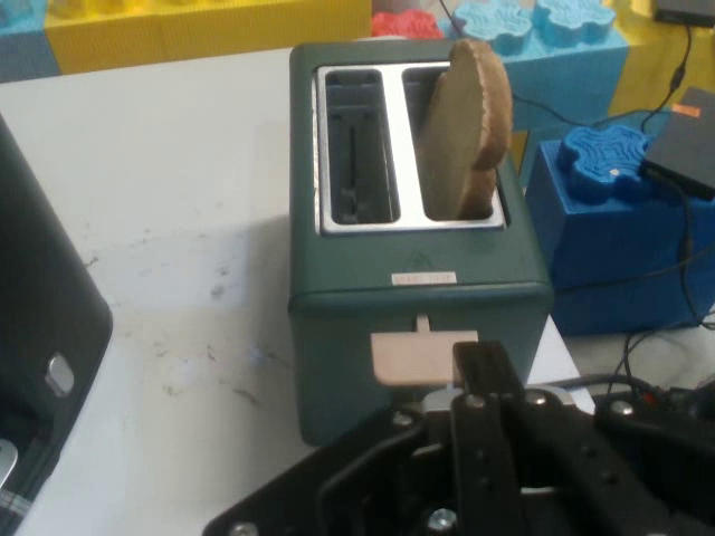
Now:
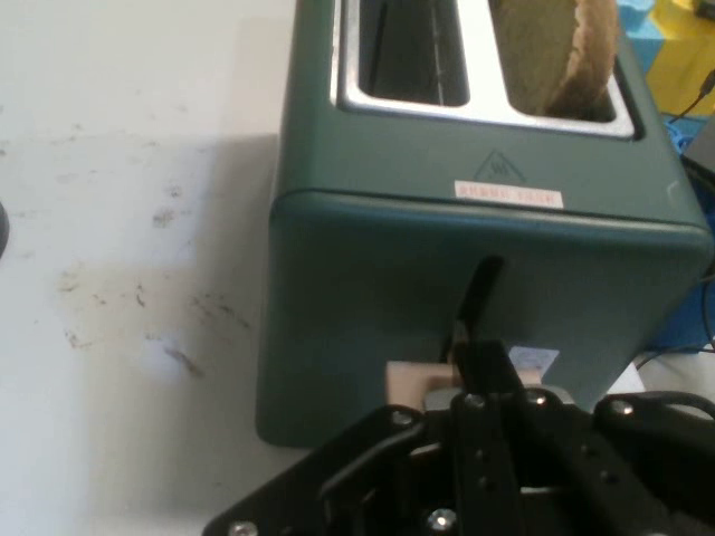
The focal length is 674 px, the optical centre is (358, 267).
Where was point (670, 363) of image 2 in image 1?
[675, 337]
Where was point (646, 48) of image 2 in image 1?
[614, 58]
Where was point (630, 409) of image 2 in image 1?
on the gripper
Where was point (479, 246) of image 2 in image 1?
[411, 310]
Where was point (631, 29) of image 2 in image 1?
[597, 42]
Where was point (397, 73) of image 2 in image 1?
[368, 171]
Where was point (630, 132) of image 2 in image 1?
[502, 222]
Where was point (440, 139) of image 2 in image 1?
[383, 247]
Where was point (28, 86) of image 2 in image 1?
[105, 205]
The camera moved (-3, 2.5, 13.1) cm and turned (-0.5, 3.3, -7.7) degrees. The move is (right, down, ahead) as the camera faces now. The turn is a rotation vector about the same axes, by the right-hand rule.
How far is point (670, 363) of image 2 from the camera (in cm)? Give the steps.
Match in image 1: (675, 337)
Lens distortion: small
Without the rotation = (675, 337) rotated by (0.5, -3.3, 7.7) degrees = (617, 368)
Parallax in x = 617 - 670 = -53 px
Pixels from centre = 617 - 358 = 259 px
Depth = (focal length · move right - pixels from centre · move ahead) / parallax = (674 · (-3) - 259 · 13.1) / (-53) = (-2022 - 3392.9) / (-53) = -5414.9 / (-53) = 102.2 cm
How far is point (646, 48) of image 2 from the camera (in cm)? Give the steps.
Match in image 1: (614, 58)
Lens distortion: small
Without the rotation = (614, 58) rotated by (0.5, -3.3, 7.7) degrees = (597, 89)
Parallax in x = 597 - 646 = -49 px
Pixels from centre = 597 - 358 = 239 px
Depth = (focal length · move right - pixels from centre · move ahead) / parallax = (674 · (-3) - 239 · 13.1) / (-49) = (-2022 - 3130.9) / (-49) = -5152.9 / (-49) = 105.2 cm
